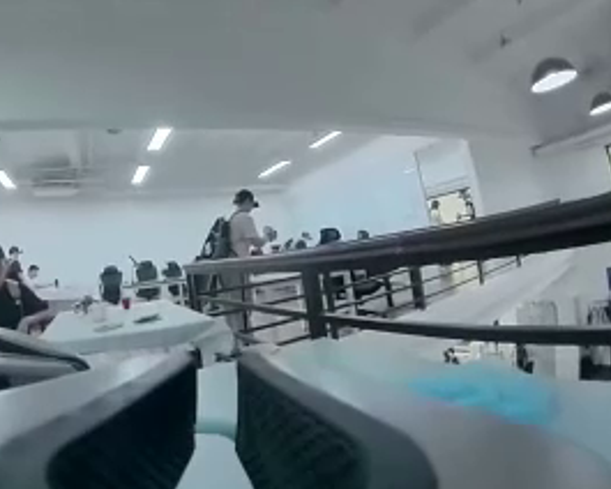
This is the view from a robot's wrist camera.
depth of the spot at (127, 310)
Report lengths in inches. 80.1 in
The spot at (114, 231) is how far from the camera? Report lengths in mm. 4731 mm
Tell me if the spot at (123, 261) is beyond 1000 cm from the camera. No
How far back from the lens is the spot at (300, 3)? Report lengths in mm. 3288 mm
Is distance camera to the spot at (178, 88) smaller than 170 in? Yes
